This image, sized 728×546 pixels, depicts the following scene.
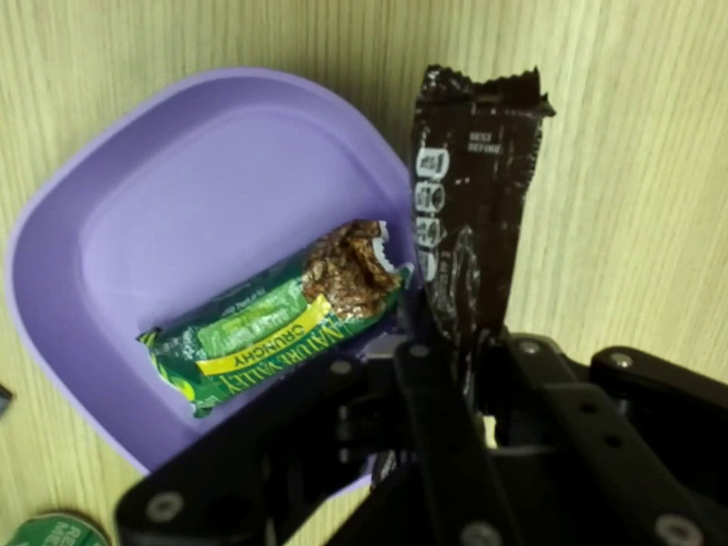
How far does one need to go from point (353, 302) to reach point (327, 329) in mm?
16

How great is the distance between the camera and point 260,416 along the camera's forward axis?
0.104 metres

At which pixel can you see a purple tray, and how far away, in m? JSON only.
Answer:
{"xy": [216, 160], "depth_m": 0.234}

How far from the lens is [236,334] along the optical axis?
23.0cm

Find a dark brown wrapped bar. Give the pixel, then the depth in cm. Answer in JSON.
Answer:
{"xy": [476, 198], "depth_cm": 12.9}

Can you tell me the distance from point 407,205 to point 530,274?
0.066m

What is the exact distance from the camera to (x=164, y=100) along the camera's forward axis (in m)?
0.198

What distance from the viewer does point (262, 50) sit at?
0.712ft

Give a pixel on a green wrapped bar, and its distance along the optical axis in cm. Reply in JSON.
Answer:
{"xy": [262, 334], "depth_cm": 22.9}

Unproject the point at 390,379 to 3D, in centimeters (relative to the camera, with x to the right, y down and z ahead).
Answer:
(0.6, 2.4, 12.3)

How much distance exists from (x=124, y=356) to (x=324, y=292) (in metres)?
0.118

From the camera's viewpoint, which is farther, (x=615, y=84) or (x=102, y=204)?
(x=102, y=204)

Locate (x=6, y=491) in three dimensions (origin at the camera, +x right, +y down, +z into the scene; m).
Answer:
(-0.206, 0.126, 0.313)

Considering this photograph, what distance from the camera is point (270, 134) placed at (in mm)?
228

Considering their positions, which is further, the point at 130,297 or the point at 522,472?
the point at 130,297

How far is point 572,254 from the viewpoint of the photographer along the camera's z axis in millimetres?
241

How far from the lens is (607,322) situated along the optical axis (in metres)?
0.252

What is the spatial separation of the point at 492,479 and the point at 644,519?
0.062 ft

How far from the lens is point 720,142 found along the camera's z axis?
0.221 metres

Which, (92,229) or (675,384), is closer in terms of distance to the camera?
(675,384)
